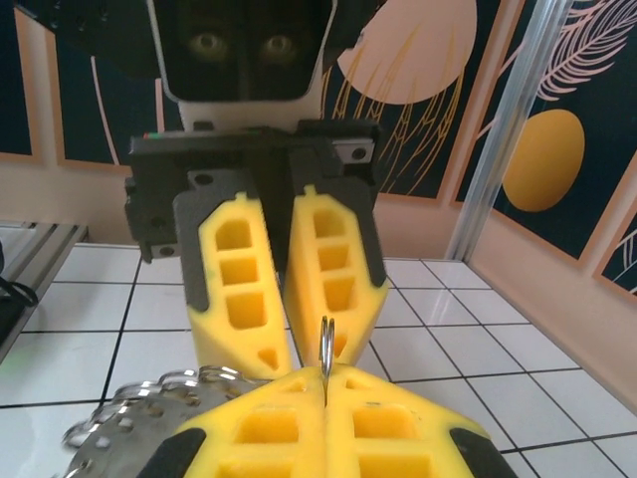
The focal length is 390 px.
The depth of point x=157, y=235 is 0.154 m.
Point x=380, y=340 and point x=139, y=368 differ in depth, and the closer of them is point x=139, y=368.
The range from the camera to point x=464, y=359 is 0.514 m.
